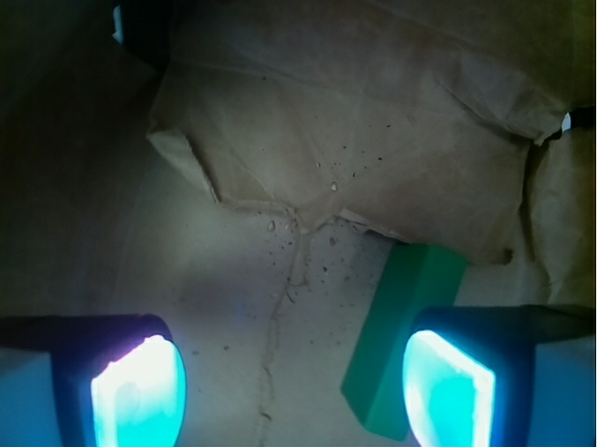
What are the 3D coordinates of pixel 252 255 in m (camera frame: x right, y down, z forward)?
(-0.012, 0.011, 0.120)

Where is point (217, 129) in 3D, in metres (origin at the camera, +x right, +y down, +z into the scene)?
(-0.026, -0.039, 0.122)

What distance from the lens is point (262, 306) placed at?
11.8cm

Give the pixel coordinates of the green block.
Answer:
[402,334]

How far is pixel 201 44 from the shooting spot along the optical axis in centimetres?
11.6

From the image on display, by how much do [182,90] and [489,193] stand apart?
12.9 centimetres

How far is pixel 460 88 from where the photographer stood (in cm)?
11.4

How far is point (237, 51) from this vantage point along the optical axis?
0.117 meters

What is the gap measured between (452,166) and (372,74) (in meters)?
0.048

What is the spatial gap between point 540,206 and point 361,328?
0.278 feet

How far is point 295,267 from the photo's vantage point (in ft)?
0.391

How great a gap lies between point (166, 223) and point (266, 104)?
0.203ft

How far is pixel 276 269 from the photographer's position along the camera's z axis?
11.9 centimetres

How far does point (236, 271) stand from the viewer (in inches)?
4.73

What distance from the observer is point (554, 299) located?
0.366 ft
